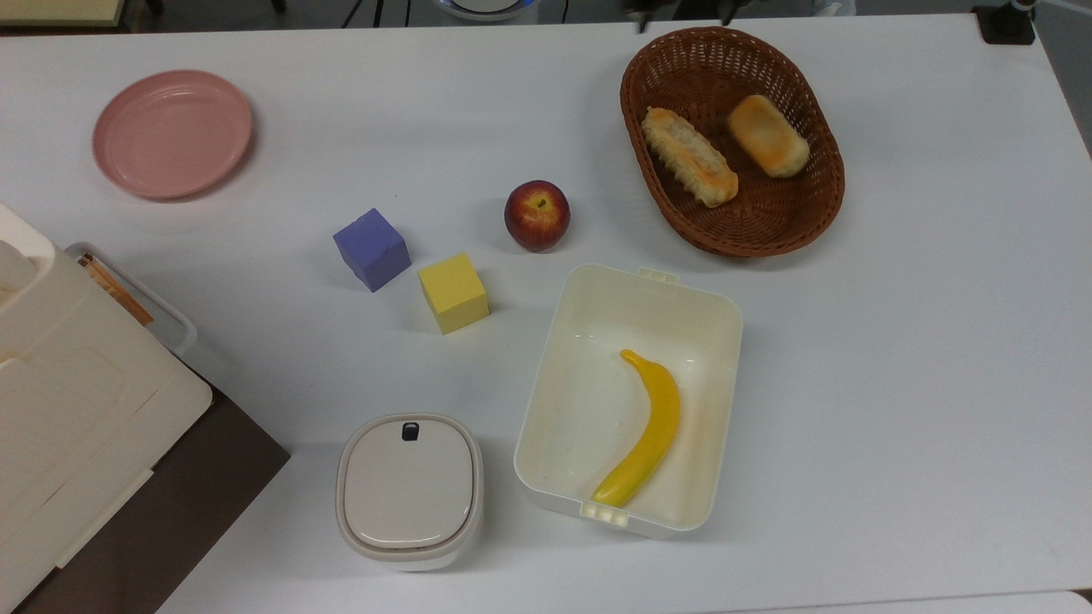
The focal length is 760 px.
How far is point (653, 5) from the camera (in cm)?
67.4
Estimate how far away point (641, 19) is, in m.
0.703
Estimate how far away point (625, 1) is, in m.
0.662
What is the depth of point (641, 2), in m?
0.675
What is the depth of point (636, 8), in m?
0.684
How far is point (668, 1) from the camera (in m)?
0.661
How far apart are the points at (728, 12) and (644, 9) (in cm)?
8.8
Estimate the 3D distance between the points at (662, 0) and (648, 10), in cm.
2.5
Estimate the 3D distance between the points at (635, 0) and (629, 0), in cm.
0.5
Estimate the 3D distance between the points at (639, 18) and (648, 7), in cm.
2.9
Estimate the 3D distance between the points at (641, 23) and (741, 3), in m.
0.091
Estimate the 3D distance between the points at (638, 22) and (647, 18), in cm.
1.5
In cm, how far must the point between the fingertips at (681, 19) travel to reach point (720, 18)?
3.8
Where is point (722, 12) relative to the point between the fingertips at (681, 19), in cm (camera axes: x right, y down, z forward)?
3.8, -0.5, -0.5
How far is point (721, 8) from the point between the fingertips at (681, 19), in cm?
3.9
